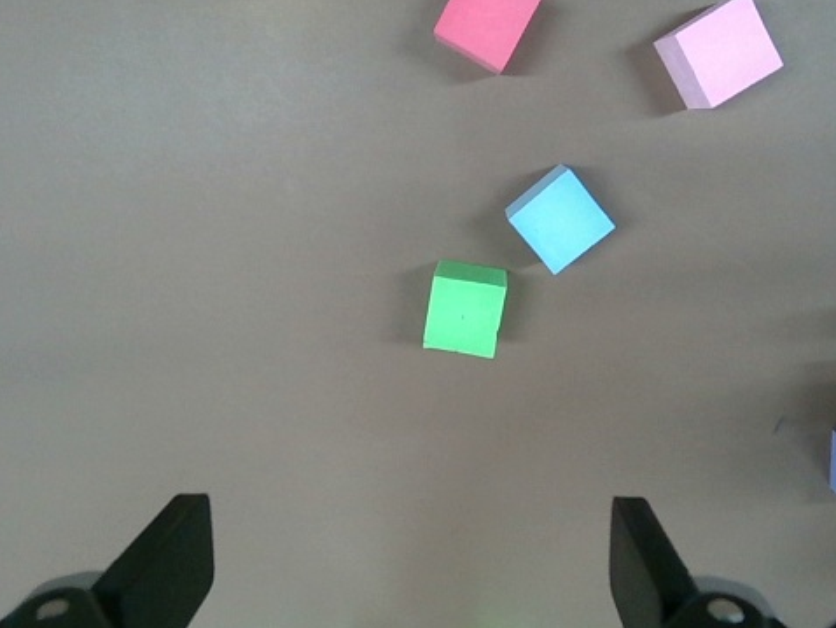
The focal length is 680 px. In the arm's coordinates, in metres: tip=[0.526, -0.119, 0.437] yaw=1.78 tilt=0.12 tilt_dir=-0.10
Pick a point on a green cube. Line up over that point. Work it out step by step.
Green cube: at (469, 291)
Spot straight below the gripper: (460, 248)
Error right in the picture ≈ 0.009 m
Error up in the picture ≈ -0.025 m
Picture right, in the arm's axes = (cos(yaw), sin(yaw)) = (cos(1.78), sin(1.78)) = (-0.208, 0.978)
Picture up, in the arm's axes = (-sin(yaw), cos(yaw)) = (-0.978, -0.208)
Move = error right × picture right + error up × picture up = 0.009 × (-0.208, 0.978) + (-0.025) × (-0.978, -0.208) = (0.023, 0.014) m
New position = tip + move = (0.526, -0.119) + (0.023, 0.014) = (0.549, -0.105) m
Distance to move = √(0.023² + 0.014²) = 0.027 m
Lined up already (within 0.02 m)? 0.027 ≥ 0.02, so no
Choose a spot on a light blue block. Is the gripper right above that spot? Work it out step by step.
Light blue block: at (558, 219)
Spot straight below the gripper: (460, 248)
Error right in the picture ≈ 0.079 m
Error up in the picture ≈ 0.031 m
Picture right, in the arm's axes = (cos(yaw), sin(yaw)) = (cos(1.78), sin(1.78)) = (-0.208, 0.978)
Picture up, in the arm's axes = (-sin(yaw), cos(yaw)) = (-0.978, -0.208)
Move = error right × picture right + error up × picture up = 0.079 × (-0.208, 0.978) + 0.031 × (-0.978, -0.208) = (-0.047, 0.071) m
New position = tip + move = (0.526, -0.119) + (-0.047, 0.071) = (0.479, -0.048) m
Distance to move = √((-0.047)² + 0.071²) = 0.085 m
Lined up (within 0.02 m)? 0.085 ≥ 0.02, so no
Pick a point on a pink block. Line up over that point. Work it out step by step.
Pink block: at (488, 11)
Spot straight below the gripper: (460, 248)
Error right in the picture ≈ 0.026 m
Error up in the picture ≈ 0.186 m
Picture right, in the arm's axes = (cos(yaw), sin(yaw)) = (cos(1.78), sin(1.78)) = (-0.208, 0.978)
Picture up, in the arm's axes = (-sin(yaw), cos(yaw)) = (-0.978, -0.208)
Move = error right × picture right + error up × picture up = 0.026 × (-0.208, 0.978) + 0.186 × (-0.978, -0.208) = (-0.187, -0.013) m
New position = tip + move = (0.526, -0.119) + (-0.187, -0.013) = (0.339, -0.132) m
Distance to move = √((-0.187)² + (-0.013)²) = 0.187 m
Lined up already (within 0.02 m)? 0.187 ≥ 0.02, so no
